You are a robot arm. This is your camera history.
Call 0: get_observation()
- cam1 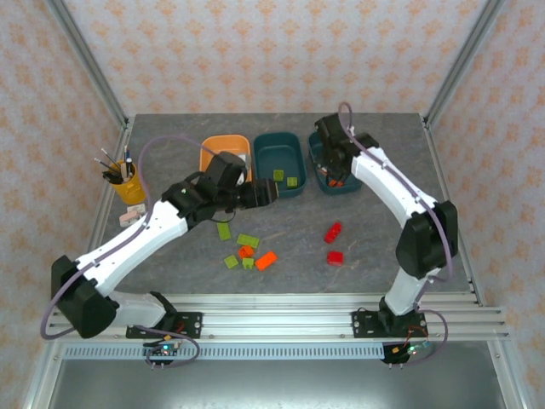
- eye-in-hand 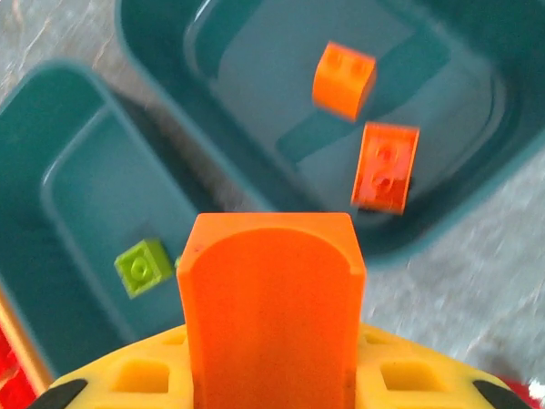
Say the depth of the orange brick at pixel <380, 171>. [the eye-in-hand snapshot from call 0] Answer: Roughly 21.5cm
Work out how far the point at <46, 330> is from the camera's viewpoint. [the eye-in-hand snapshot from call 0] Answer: Roughly 26.1cm
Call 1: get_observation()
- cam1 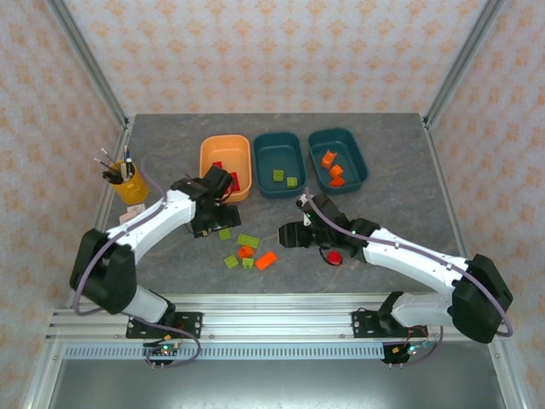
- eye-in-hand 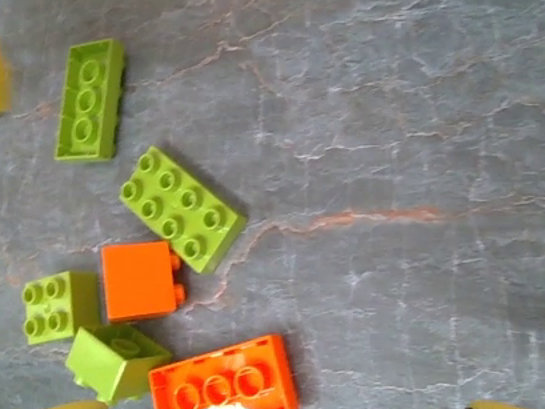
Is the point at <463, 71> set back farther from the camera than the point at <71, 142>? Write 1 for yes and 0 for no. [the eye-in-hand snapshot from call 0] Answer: 0
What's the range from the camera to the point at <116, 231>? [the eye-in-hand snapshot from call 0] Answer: Roughly 30.8cm
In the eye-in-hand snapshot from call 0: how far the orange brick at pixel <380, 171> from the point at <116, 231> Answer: Roughly 22.5cm
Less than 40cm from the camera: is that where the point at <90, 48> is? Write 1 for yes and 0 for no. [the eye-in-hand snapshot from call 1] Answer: 1
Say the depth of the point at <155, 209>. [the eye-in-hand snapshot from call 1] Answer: Roughly 24.3cm
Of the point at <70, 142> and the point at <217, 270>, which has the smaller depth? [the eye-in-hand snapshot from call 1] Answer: The point at <217, 270>
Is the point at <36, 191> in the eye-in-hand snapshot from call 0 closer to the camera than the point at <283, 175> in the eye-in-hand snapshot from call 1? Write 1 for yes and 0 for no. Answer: 0
